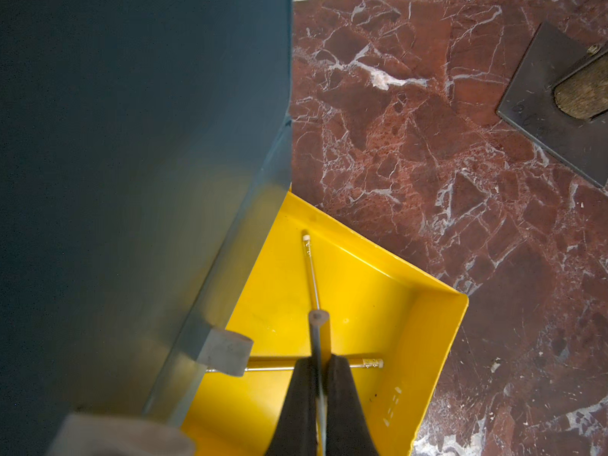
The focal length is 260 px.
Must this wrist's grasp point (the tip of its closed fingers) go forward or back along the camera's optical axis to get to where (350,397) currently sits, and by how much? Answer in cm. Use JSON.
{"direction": "back", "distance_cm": 2.3}

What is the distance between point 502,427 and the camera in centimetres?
22.4

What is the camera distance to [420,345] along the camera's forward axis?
19.3 cm

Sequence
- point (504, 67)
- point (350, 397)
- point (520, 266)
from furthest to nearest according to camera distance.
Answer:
point (504, 67)
point (520, 266)
point (350, 397)

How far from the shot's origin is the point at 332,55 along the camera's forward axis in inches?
10.77

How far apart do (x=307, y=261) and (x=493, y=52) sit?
0.32 metres

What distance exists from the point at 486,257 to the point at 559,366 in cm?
12.1

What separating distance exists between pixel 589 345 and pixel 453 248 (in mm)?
167

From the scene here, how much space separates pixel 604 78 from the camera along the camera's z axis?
228 mm

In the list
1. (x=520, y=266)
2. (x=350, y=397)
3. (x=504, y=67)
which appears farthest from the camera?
(x=504, y=67)

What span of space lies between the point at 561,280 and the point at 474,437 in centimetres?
17.3

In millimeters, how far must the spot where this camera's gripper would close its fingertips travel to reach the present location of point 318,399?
15

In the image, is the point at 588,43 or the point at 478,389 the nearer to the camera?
the point at 478,389

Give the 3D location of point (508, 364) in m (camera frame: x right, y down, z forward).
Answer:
(0.198, 0.123, 0.233)

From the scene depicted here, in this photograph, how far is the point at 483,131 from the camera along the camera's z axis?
0.882ft

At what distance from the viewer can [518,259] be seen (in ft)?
0.82

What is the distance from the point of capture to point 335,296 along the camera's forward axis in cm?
23.2

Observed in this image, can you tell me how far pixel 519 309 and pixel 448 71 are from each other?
0.25 meters

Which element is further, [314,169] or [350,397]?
[314,169]

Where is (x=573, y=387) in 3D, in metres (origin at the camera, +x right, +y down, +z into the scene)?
(0.266, 0.147, 0.232)

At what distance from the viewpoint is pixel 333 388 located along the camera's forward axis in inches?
2.96

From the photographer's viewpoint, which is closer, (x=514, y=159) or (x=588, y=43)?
(x=514, y=159)

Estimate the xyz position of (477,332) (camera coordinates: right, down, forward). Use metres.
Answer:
(0.169, 0.095, 0.236)

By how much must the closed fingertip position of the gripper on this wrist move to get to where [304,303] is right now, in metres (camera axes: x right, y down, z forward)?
(-0.006, 0.013, 0.134)

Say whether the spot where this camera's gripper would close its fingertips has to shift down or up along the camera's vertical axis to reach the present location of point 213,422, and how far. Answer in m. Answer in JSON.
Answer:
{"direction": "down", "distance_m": 0.097}

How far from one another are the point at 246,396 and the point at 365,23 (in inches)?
14.58

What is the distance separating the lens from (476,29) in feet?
0.95
